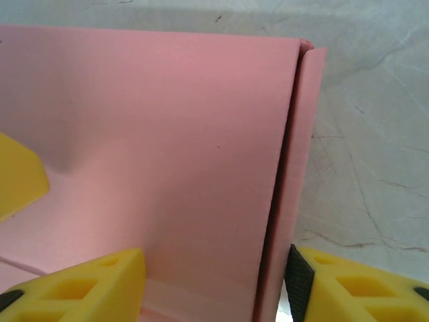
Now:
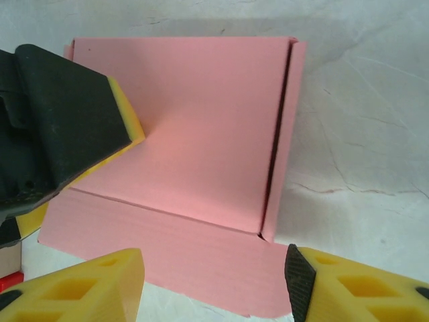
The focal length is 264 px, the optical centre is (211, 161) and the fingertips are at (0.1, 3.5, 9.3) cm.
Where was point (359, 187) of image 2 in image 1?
[399, 243]
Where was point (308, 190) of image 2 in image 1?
[327, 241]
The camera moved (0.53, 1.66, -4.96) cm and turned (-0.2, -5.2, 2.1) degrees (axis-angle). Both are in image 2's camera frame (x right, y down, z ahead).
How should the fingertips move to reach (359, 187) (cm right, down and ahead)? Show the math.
Same point in image 1: (399, 243)
Lens distortion: small
Corrected for the turn = (399, 243) rotated by (0.2, 5.2, -2.1) degrees = (441, 240)
Parallax in x = 441 - 359 = 82 px
Pixels from centre = 441 - 211 = 230 px
Depth = (focal length * move right - pixels from centre * move ahead) / parallax = (264 * 0.53 - 230 * (-4.96)) / 82 = (139.92 - (-1140.8)) / 82 = 1280.72 / 82 = 15.6 cm
Right of the camera = (x - centre x) * depth / focal length = (359 - 211) * 15.6 / 264 = 8.7 cm
Down from the camera = (y - centre y) * depth / focal length = (187 - 161) * 15.6 / 264 = 1.5 cm
Offset = (right, down, depth) - fingertips = (8.7, 1.5, 15.6) - (0.1, 3.5, 9.3) = (8.6, -2.0, 6.3) cm
If I closed now, would that point be between the fingertips? no
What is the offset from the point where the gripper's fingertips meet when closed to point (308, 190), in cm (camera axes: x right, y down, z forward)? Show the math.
Same point in image 1: (327, 241)
Lens distortion: small
Corrected for the turn = (327, 241) rotated by (0.2, 5.2, -2.1) degrees = (360, 239)
Parallax in x = 360 - 308 = 52 px
Pixels from centre = 360 - 211 = 149 px
Depth = (focal length * move right - pixels from centre * move ahead) / parallax = (264 * 0.53 - 149 * (-4.96)) / 52 = (139.92 - (-739.04)) / 52 = 878.96 / 52 = 16.9 cm
Right of the camera = (x - centre x) * depth / focal length = (308 - 211) * 16.9 / 264 = 6.2 cm
Down from the camera = (y - centre y) * depth / focal length = (190 - 161) * 16.9 / 264 = 1.9 cm
Offset = (right, down, depth) - fingertips = (6.2, 1.9, 16.9) - (0.1, 3.5, 9.3) = (6.1, -1.6, 7.6) cm
If I closed now, would that point be between the fingertips? no
